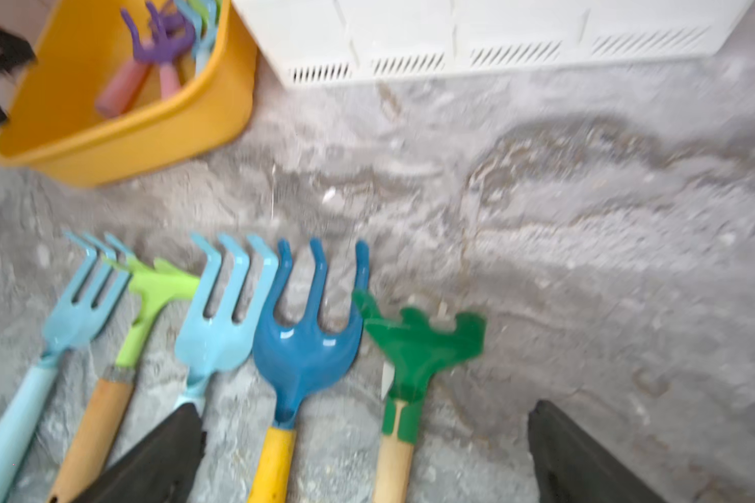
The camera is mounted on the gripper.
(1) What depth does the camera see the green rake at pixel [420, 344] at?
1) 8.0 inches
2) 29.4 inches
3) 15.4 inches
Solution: 1) 8.0 inches
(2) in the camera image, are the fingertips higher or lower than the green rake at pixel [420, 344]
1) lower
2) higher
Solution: 1) lower
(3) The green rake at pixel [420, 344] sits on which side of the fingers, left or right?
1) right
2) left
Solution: 1) right
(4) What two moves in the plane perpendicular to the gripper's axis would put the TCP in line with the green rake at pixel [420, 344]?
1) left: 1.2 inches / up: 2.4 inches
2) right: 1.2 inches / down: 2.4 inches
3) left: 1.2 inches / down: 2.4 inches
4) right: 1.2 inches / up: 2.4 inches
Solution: 2) right: 1.2 inches / down: 2.4 inches
